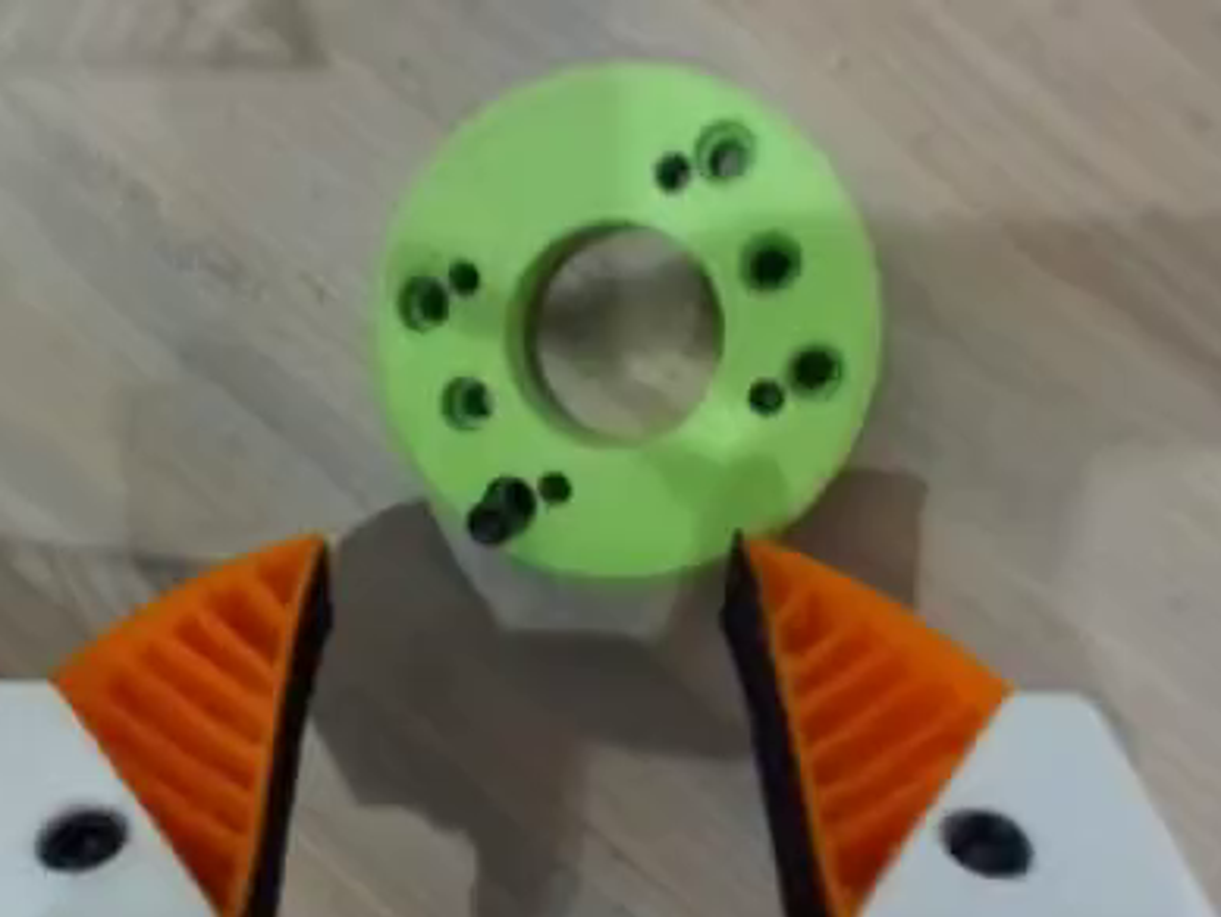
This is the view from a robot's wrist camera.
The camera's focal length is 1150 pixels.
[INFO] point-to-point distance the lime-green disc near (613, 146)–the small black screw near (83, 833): 13.4cm
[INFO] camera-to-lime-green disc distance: 19.2cm
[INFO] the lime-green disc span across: 8.6cm
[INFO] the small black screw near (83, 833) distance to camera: 13.6cm
